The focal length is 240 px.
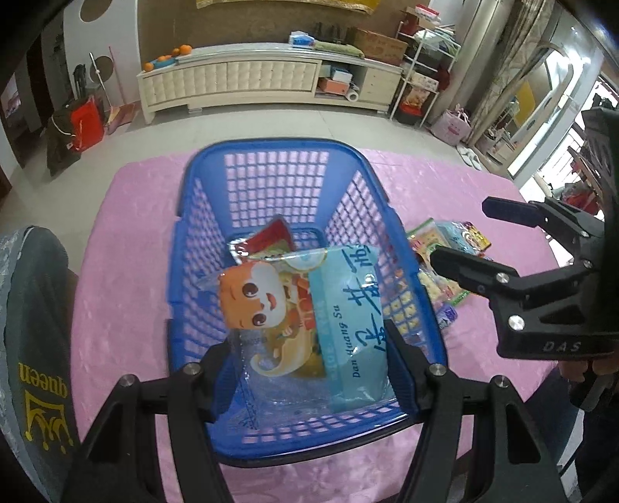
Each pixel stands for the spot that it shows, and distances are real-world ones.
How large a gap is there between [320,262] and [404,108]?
1.795 m

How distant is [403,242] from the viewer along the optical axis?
18.0cm

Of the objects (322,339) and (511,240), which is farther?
(511,240)

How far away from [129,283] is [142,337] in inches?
2.97

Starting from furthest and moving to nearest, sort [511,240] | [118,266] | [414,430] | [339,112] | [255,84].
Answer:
[339,112] → [255,84] → [511,240] → [118,266] → [414,430]

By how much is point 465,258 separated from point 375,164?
1.215 feet

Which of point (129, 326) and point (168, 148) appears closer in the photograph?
point (129, 326)

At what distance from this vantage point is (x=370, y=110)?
147.5cm

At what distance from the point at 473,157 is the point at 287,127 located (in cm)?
145.5

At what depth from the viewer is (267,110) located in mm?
1241

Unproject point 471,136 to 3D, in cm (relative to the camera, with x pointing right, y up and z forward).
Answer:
(135.5, 104.7, 148.9)

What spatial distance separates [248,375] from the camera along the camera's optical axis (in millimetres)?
83

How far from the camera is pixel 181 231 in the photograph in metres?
0.152

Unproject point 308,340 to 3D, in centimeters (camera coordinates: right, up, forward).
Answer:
(-0.2, -3.1, 8.9)

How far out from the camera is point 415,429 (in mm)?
210

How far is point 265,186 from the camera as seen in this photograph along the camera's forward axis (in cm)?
25.4

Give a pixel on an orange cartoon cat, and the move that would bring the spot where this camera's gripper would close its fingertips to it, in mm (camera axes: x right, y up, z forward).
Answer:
(310, 310), offset (-1, 15, -39)

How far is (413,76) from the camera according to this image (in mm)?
1126
